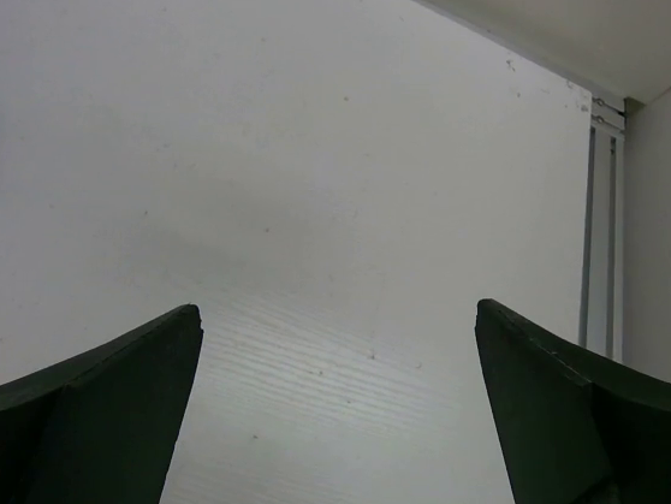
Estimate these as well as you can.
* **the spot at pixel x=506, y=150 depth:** 465 millimetres
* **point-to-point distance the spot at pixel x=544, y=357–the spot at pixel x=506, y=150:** 411 millimetres
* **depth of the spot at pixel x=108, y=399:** 96 millimetres
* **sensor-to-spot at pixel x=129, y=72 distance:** 384 millimetres
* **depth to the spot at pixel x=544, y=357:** 94 millimetres
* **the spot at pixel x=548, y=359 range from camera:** 93 millimetres
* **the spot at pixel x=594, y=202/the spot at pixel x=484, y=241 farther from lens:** the spot at pixel x=594, y=202
